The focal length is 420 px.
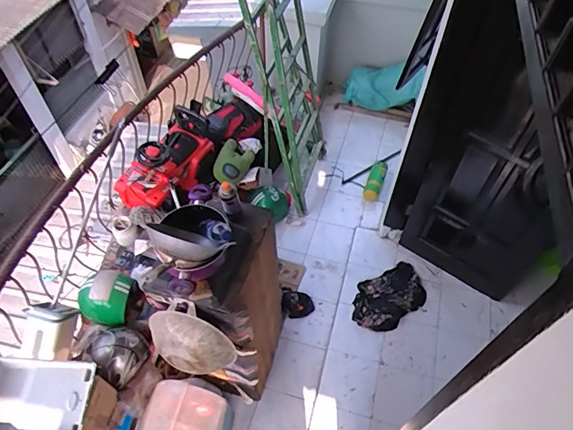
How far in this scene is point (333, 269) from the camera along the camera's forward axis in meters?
2.84

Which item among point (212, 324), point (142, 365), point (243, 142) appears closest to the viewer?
point (212, 324)

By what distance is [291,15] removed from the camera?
7.182 feet

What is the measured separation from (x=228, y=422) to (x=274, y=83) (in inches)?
74.61

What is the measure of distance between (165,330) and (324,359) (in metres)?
1.26

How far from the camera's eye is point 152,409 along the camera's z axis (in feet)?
6.00

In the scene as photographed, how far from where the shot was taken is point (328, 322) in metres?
2.55

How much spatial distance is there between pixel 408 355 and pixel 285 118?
1.56 metres

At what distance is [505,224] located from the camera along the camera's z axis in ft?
7.34

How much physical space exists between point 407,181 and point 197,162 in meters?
1.25

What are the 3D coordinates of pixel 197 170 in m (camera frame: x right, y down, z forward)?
(-0.537, -0.268, 2.565)

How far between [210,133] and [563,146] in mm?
2227

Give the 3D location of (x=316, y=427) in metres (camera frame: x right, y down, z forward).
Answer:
(0.160, 1.123, 2.232)

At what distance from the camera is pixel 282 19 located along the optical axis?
2.15m

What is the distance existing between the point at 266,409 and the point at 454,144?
170.0cm

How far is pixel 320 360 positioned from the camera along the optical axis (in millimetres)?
2416

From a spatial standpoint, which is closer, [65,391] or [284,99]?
[65,391]

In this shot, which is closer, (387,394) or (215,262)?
(215,262)

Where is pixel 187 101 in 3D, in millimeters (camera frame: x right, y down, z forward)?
(-656, -751, 2798)

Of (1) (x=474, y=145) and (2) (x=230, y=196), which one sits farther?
(1) (x=474, y=145)

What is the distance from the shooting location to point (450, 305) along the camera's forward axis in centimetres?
262.3

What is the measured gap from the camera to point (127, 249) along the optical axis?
2.23 metres

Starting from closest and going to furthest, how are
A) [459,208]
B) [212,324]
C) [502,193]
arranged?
[212,324] < [502,193] < [459,208]
